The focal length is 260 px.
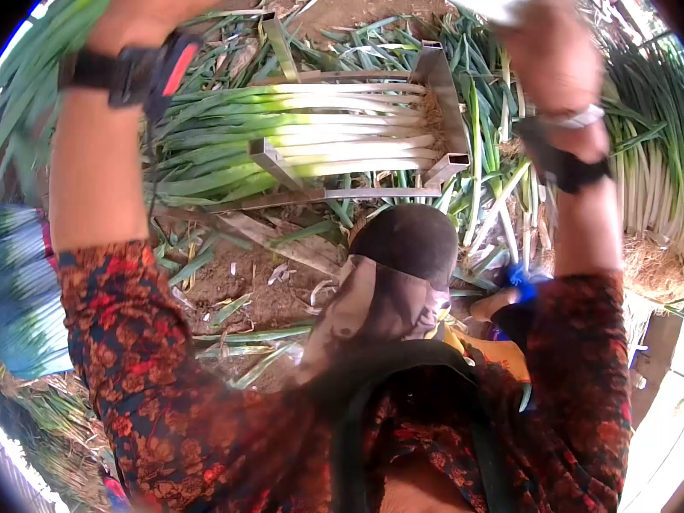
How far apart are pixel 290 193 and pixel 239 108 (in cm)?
25.2

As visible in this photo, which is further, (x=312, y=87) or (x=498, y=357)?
(x=312, y=87)

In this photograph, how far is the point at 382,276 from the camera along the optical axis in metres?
0.312

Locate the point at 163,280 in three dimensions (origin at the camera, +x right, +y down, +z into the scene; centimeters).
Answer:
(-15.0, 1.9, 18.2)

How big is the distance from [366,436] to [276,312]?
2.146ft

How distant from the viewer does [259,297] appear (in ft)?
2.558

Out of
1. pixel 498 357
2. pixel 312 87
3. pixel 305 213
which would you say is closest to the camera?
pixel 498 357

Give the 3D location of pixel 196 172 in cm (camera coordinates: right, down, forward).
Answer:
(-33.6, -19.7, 51.9)

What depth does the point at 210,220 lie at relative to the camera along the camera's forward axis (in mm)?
770

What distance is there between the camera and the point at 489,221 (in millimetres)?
720

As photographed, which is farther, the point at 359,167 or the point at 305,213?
the point at 305,213

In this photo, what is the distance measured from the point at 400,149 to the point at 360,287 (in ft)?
1.087

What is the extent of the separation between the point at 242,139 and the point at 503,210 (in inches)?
29.88

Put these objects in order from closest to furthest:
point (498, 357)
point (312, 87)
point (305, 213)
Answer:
point (498, 357), point (312, 87), point (305, 213)

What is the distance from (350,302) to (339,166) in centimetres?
31.2

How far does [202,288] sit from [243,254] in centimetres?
20.3

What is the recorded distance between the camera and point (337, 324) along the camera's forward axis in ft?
1.127

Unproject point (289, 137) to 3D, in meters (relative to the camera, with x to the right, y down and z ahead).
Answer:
(-0.116, -0.262, 0.529)

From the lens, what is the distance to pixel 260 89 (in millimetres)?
509

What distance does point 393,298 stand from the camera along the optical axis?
318 mm

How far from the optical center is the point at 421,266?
11.78 inches

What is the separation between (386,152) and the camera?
1.698 ft
